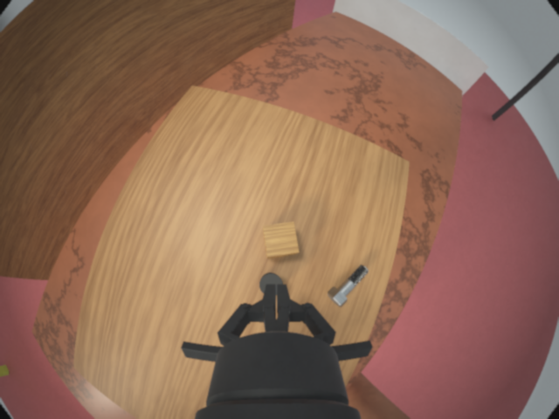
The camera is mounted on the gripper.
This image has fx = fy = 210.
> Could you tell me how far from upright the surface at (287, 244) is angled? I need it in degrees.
Roughly 90 degrees.
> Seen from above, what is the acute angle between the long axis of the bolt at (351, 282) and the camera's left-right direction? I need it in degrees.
Roughly 41 degrees.
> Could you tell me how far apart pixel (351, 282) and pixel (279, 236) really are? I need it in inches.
Roughly 4 inches.
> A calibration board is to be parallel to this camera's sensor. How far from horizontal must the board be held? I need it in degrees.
Roughly 16 degrees.
